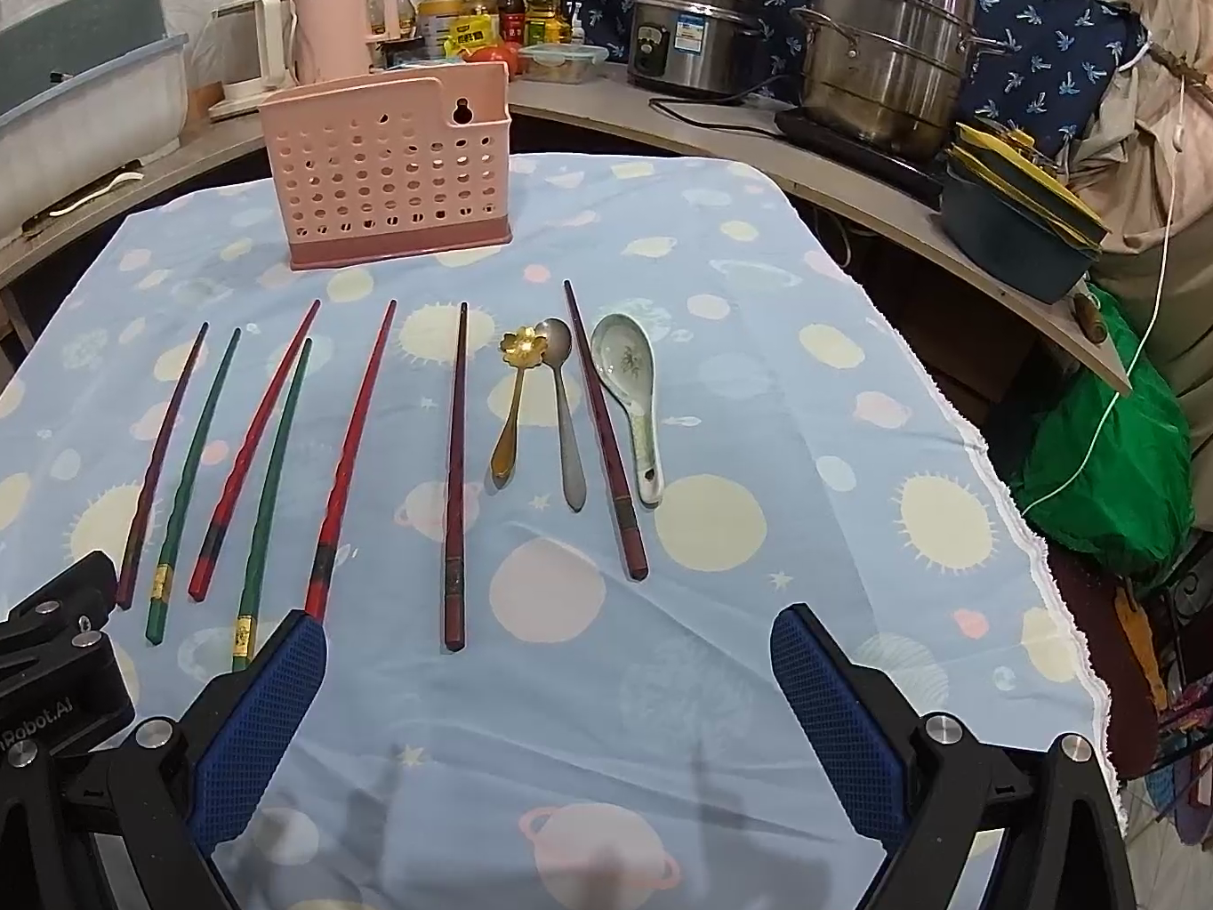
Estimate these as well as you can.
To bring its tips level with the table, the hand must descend 78 mm.
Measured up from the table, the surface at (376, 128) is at 120 mm.
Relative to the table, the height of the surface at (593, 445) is 0 mm.
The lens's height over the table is 198 mm.
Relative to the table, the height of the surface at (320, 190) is 79 mm.
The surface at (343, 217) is 52 mm above the table.
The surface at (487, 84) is 134 mm above the table.
